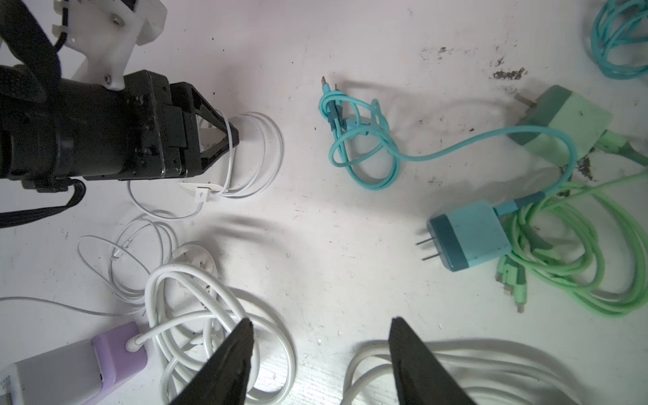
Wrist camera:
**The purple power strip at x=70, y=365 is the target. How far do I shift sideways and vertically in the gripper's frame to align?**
22.5 cm to the left; 12.8 cm down.

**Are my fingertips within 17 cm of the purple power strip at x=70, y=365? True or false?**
False.

